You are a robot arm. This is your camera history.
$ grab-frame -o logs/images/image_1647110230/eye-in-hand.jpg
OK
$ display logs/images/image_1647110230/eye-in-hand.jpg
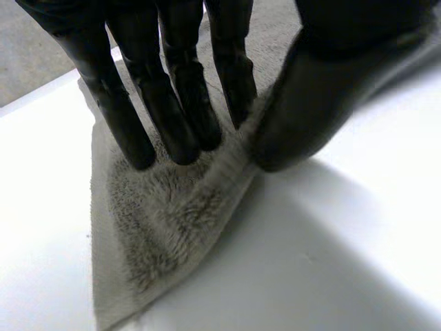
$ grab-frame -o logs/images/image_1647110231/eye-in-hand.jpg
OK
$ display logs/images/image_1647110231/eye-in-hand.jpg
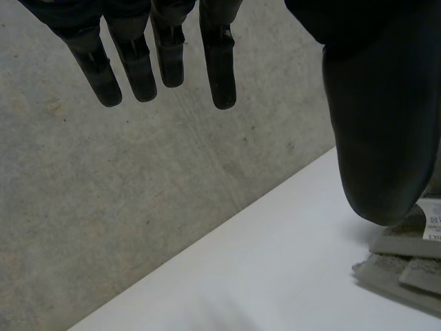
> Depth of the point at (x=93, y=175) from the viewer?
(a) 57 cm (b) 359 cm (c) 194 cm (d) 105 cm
(a)
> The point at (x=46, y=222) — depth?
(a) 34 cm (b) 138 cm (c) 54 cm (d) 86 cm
(c)
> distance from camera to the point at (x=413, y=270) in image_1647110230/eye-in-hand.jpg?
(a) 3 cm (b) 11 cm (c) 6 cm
(b)
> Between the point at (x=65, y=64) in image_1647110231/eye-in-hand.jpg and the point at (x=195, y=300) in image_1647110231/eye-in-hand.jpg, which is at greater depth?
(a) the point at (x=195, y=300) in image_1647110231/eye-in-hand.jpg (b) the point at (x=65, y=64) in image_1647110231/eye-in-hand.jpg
(b)
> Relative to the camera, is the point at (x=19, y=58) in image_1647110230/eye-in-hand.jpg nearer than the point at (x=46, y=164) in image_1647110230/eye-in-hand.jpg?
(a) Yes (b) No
(b)
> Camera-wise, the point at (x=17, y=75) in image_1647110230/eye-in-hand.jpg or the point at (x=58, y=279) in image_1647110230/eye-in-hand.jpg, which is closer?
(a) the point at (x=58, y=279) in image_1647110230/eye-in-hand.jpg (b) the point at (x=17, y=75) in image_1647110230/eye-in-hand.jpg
(a)
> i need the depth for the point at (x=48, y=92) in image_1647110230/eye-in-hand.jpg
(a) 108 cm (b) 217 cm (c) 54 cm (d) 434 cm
(c)
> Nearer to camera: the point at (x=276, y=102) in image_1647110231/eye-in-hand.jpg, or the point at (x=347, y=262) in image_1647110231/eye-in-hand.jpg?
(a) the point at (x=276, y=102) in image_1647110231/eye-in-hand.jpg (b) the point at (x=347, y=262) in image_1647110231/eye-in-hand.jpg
(b)
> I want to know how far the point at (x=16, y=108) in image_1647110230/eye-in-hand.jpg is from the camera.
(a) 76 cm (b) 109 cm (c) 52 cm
(c)
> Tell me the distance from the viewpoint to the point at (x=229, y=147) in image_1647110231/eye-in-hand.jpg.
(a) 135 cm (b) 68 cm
(b)
